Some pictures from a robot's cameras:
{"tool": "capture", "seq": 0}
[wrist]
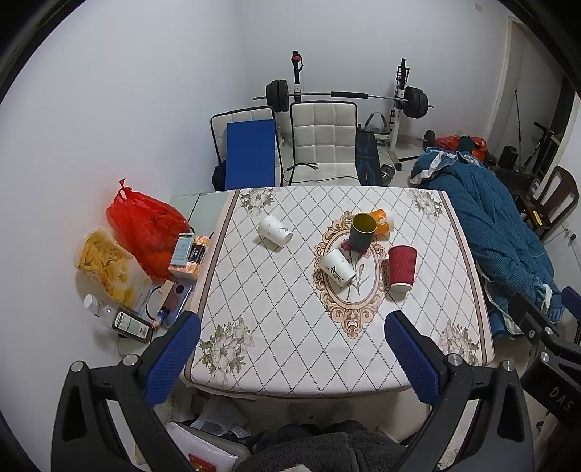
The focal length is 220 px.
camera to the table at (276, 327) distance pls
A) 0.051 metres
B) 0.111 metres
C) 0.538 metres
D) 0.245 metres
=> C)
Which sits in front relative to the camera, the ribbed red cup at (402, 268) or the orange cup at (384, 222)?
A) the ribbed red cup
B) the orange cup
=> A)
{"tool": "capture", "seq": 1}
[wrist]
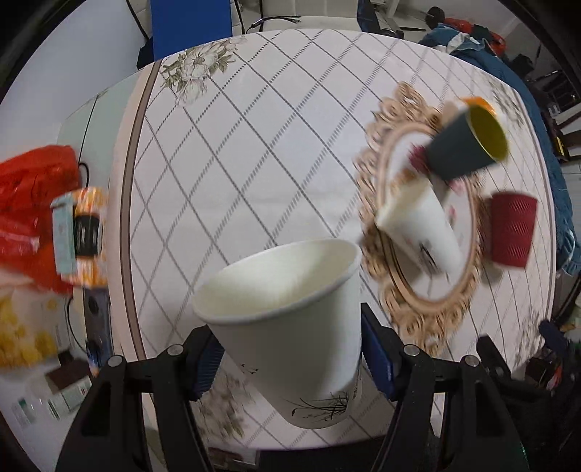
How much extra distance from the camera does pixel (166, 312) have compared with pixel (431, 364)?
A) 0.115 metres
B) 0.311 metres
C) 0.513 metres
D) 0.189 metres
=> D)
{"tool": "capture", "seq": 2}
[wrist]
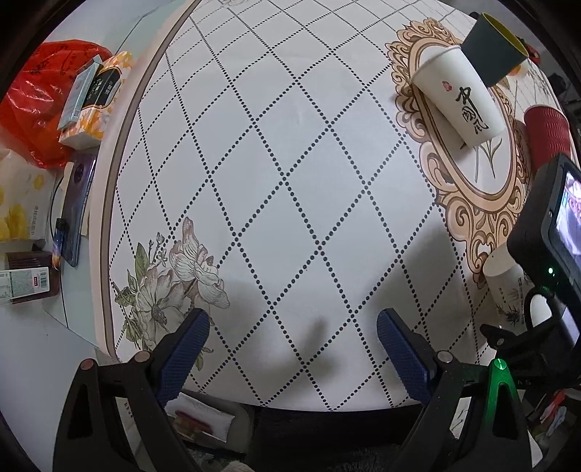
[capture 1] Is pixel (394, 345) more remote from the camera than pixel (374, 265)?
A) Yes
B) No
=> B)
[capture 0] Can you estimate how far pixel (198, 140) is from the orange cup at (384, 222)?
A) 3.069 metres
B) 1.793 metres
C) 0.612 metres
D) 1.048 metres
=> D)
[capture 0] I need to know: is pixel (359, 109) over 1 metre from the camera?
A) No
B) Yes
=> B)
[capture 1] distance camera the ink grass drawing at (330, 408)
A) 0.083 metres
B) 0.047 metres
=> A)
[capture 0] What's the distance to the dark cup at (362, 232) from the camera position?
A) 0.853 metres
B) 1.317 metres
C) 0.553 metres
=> C)
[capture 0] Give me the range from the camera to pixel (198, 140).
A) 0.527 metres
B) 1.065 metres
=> B)
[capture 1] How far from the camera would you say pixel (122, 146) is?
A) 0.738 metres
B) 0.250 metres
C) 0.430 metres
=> B)
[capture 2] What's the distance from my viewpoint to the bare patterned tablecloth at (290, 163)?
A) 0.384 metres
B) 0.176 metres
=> B)
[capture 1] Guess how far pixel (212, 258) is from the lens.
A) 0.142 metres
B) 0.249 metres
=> B)
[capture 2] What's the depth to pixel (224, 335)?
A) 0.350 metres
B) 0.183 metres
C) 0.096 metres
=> B)
